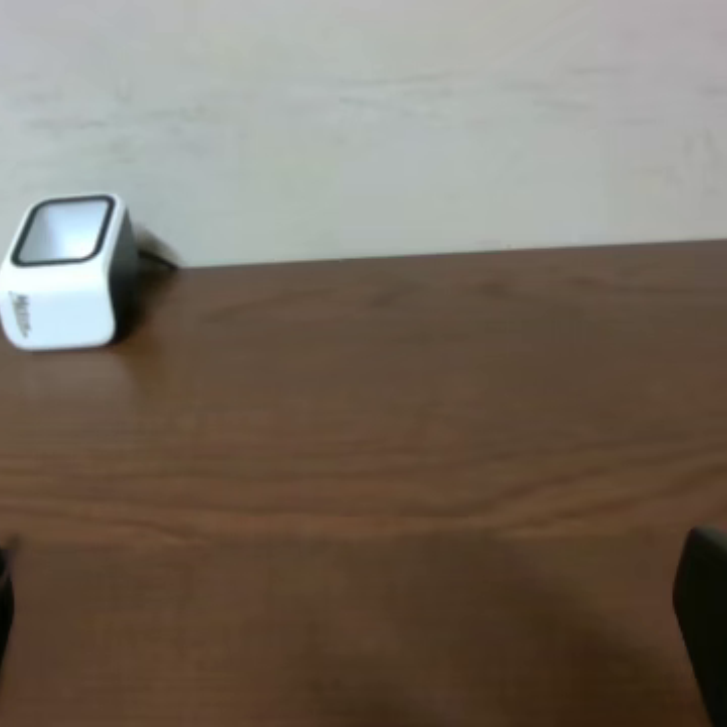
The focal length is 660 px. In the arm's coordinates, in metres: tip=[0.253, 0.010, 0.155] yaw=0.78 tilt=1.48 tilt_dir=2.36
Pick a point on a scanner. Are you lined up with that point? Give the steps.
Scanner: pixel (67, 273)
Spot straight below the gripper: below the image
Error right in the image ~ -0.200 m
Error up in the image ~ 0.367 m
Image right, in the arm's axes = (cos(yaw), sin(yaw)) = (cos(0.78), sin(0.78)) = (0.711, 0.703)
Image up, in the arm's axes = (-sin(yaw), cos(yaw)) = (-0.703, 0.711)
Move = error right * image right + error up * image up = -0.200 * (0.711, 0.703) + 0.367 * (-0.703, 0.711) = (-0.400, 0.120) m
Target = tip + move = (0.253, 0.010) + (-0.400, 0.120) = (-0.147, 0.130) m
Length of the move = sqrt((-0.400)**2 + 0.120**2) = 0.418 m
Lined up (within 0.02 m)? 0.418 >= 0.02, so no
